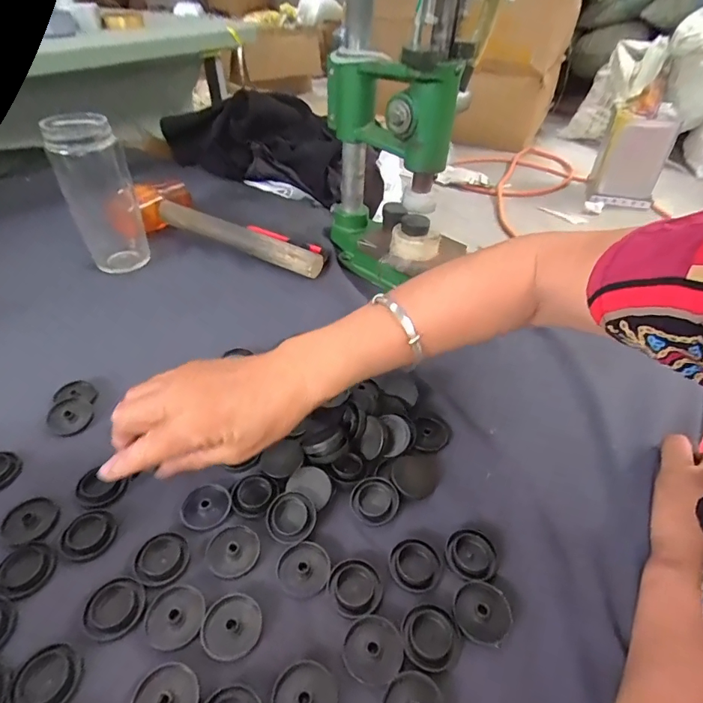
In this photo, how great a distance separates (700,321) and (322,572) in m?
0.26

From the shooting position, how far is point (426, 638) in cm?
24.7

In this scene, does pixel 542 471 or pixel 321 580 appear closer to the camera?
pixel 321 580

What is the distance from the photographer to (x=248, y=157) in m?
0.71

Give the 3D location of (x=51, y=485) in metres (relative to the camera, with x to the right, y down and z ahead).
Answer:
(-0.215, 0.096, 0.314)

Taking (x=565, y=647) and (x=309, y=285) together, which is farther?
(x=309, y=285)

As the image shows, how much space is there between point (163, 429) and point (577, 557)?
0.28m

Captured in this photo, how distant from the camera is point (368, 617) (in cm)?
25.4

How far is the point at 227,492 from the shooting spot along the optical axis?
1.018ft

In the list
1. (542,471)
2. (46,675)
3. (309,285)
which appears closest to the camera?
(46,675)

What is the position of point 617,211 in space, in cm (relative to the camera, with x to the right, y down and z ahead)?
(119.1, -62.5, 195.9)

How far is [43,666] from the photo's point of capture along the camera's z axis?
0.23 meters

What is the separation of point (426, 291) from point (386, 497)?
0.15 meters

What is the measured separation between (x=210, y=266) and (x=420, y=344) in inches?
12.84

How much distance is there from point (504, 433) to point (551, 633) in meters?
0.14

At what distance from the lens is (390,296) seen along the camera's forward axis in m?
0.32

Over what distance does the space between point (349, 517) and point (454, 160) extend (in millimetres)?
2312

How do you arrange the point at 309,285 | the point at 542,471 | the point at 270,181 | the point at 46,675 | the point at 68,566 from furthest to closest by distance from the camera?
the point at 270,181 → the point at 309,285 → the point at 542,471 → the point at 68,566 → the point at 46,675

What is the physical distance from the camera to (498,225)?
71.01 inches

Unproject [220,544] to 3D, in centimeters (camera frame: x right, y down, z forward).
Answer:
(-8.5, 12.5, 28.4)

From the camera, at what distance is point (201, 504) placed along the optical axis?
11.89 inches

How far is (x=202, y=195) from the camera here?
2.337 ft

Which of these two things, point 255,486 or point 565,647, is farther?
point 255,486
